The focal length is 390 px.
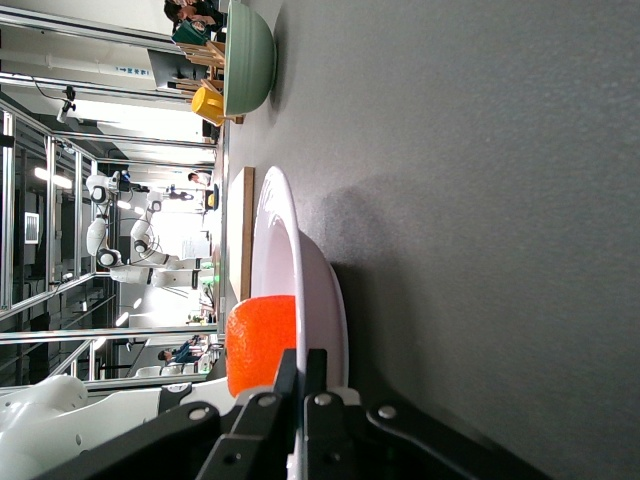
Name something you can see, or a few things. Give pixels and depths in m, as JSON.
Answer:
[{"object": "orange", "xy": [261, 339], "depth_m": 0.195}]

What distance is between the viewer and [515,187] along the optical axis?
0.328ft

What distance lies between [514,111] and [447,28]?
4.9 centimetres

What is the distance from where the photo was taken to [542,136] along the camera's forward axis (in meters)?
0.092

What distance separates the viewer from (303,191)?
313 mm

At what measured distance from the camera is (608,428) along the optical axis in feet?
0.248

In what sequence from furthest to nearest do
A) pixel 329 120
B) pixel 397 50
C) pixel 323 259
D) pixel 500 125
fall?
pixel 329 120
pixel 323 259
pixel 397 50
pixel 500 125

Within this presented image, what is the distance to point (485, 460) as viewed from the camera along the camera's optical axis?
0.091 m

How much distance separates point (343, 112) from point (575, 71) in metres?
0.156

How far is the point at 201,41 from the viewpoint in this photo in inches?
41.03

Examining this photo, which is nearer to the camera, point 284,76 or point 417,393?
point 417,393

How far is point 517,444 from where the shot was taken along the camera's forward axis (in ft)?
0.318

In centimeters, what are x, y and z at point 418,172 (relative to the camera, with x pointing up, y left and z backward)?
(2.6, -3.6, -14.6)

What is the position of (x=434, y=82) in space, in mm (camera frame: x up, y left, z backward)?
(57, -40, -137)

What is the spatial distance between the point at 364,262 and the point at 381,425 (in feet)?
0.315

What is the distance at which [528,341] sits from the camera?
9.4 cm

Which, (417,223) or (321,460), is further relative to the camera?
(417,223)
